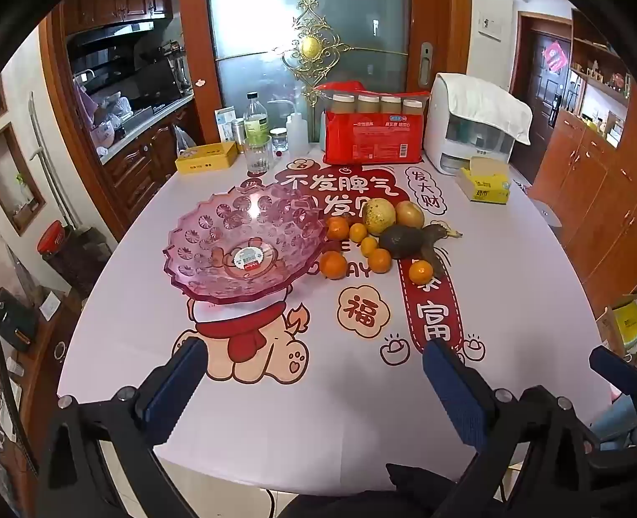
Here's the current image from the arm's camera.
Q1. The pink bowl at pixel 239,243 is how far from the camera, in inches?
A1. 19 in

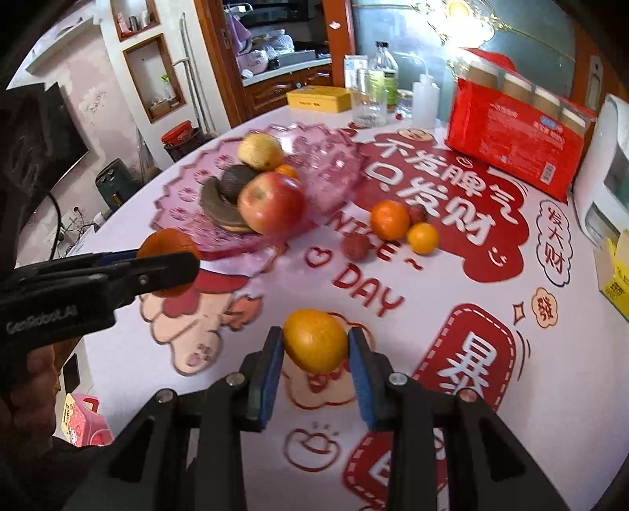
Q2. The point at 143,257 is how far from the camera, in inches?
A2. 4 in

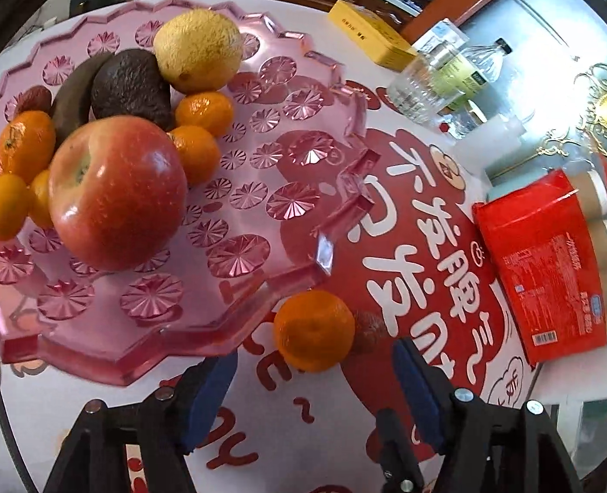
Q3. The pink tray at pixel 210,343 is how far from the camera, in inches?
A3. 3 in

